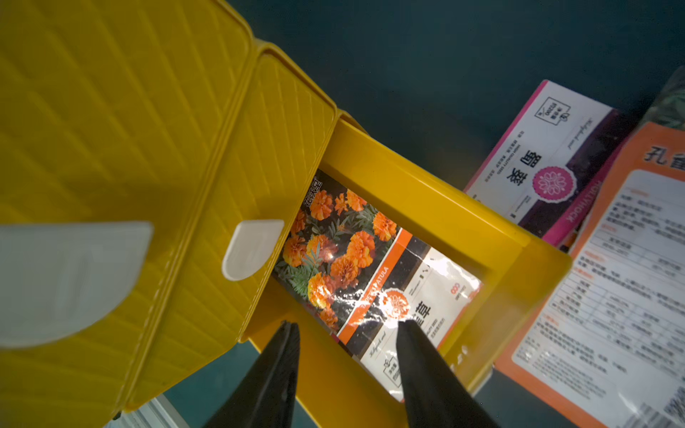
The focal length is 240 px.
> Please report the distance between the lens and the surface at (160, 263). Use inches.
I'd say 4.1 in.
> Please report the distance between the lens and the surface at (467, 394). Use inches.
I'd say 2.6 in.
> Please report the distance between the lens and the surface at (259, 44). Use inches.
I'd say 3.8 in.
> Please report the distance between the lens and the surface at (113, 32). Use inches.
I'd say 2.5 in.
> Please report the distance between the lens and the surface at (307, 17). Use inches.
I'd say 10.8 in.
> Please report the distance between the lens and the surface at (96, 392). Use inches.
I'd say 4.2 in.
